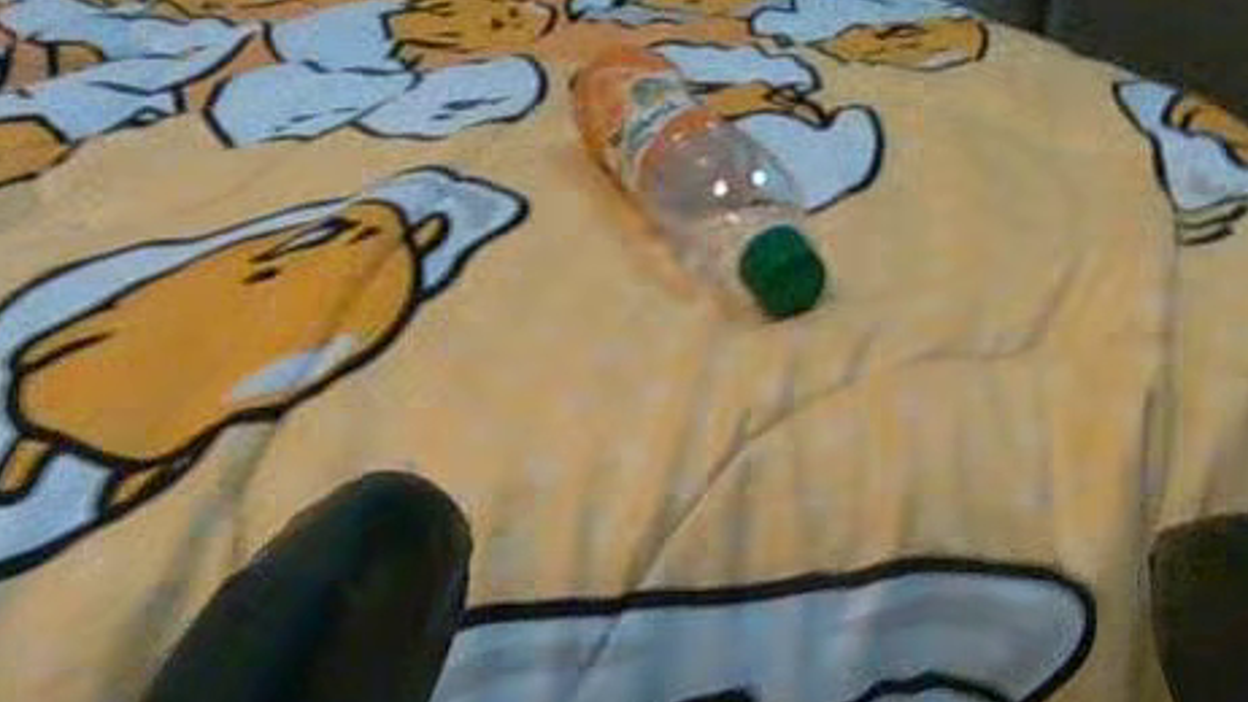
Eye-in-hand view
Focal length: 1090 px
In the real world, how wide is the green cap? I need it in inches. Tell me briefly.
The green cap is approximately 1.1 inches in width.
